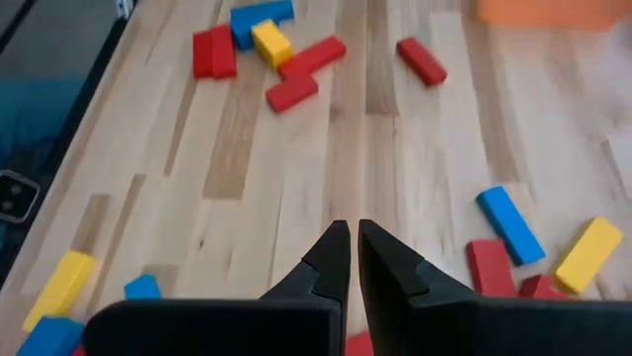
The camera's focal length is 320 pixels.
Q: If the red block at (416,54) should be pushed toward the yellow block at (57,296), do the fingers go on its left or right side in the camera image?
A: right
Q: Which image direction, right or left, takes a centred tool away from the yellow block at (57,296)?
A: right
Q: If an object sitting exactly at the photo's centre swapped places with the blue block at (508,222), which way would the blue block at (508,222) move, right or left?
A: left
Q: If the gripper ignored the item closer to the image's bottom edge, which of the blue block at (508,222) or the red block at (416,54) would it pick?
A: the red block
